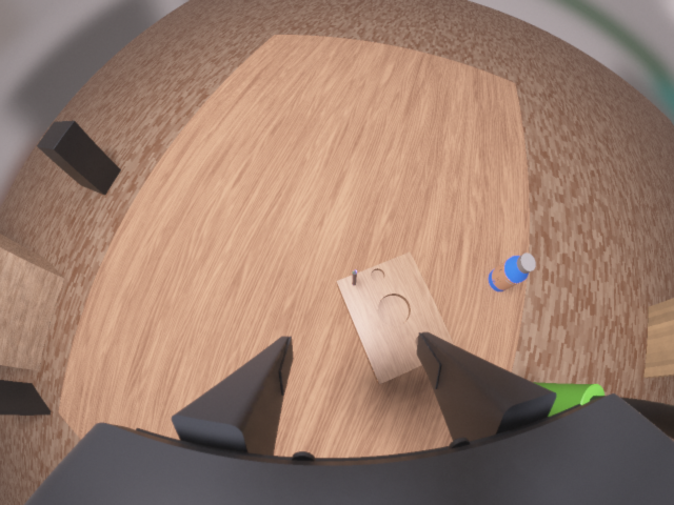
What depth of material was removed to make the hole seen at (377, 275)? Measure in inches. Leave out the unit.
0.3
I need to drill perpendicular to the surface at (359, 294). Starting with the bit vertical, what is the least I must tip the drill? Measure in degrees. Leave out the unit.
0
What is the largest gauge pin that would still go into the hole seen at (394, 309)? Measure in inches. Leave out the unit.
2.0
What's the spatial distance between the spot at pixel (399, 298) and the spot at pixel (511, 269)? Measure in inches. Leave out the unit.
7.5
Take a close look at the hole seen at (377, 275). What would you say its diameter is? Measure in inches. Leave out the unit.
0.9
